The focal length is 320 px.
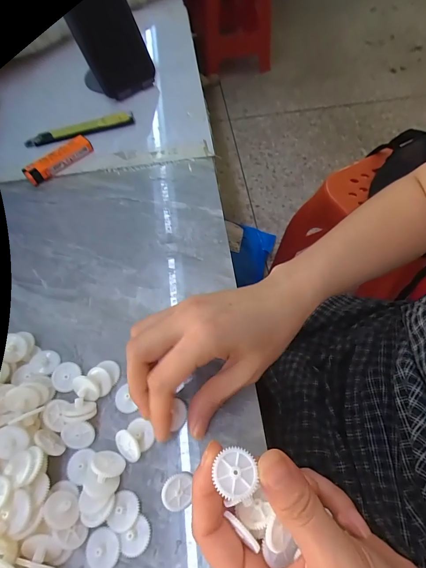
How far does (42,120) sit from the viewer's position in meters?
0.521

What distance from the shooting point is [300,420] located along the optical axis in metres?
0.329

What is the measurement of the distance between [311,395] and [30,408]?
0.270m

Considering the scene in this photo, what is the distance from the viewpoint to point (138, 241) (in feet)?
1.032

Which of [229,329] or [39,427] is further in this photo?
[39,427]

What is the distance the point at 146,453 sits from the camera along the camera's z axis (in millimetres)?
221

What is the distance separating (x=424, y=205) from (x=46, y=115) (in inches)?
21.92

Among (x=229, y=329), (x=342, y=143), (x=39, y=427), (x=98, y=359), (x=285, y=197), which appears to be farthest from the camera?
(x=342, y=143)

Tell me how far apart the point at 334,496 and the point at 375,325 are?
0.260 metres

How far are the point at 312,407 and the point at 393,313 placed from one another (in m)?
0.160

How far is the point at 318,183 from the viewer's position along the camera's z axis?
1.401 metres

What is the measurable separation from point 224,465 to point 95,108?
478 millimetres

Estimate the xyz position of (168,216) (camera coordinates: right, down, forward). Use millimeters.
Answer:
(-45, -69, 323)

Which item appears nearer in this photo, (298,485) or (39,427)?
(298,485)

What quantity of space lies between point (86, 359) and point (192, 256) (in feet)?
0.421

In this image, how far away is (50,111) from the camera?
50.8 centimetres

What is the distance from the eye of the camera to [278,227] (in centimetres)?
127.1

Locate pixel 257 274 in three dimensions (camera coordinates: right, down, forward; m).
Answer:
(0.153, -0.034, 1.093)

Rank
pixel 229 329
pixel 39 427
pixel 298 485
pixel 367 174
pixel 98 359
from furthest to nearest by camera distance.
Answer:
pixel 367 174, pixel 98 359, pixel 39 427, pixel 229 329, pixel 298 485

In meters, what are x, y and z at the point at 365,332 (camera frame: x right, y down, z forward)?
(0.180, 0.057, 0.373)

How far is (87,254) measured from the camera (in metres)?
0.307

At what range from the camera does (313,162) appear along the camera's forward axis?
1478 millimetres
